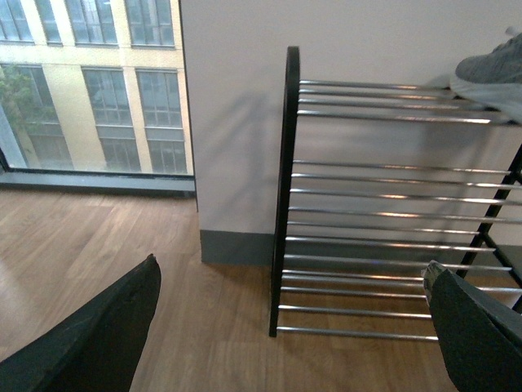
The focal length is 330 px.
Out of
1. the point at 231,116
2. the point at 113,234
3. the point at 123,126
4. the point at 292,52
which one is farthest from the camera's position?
the point at 123,126

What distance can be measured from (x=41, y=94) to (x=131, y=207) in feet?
1.769

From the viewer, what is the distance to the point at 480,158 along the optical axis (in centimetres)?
60.8

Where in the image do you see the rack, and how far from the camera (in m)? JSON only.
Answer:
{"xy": [285, 188], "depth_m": 0.465}

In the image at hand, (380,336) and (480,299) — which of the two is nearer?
(480,299)

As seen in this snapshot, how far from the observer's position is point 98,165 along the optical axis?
1287 mm

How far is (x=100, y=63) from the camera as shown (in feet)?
3.564

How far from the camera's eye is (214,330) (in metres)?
0.673

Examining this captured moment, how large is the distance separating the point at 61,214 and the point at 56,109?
409mm

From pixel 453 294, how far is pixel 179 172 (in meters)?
1.260

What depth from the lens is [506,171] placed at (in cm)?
58.7

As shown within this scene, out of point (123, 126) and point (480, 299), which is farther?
point (123, 126)

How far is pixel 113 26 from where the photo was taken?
1018mm

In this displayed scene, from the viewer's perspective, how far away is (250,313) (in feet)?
2.317

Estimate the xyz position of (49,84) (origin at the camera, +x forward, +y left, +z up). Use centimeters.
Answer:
(113.5, 74.4, 40.8)

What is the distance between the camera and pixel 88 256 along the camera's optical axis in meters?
0.867

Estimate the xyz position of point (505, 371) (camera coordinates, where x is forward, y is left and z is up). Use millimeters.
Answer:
(68, -52, -36)

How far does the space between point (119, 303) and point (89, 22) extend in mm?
1214
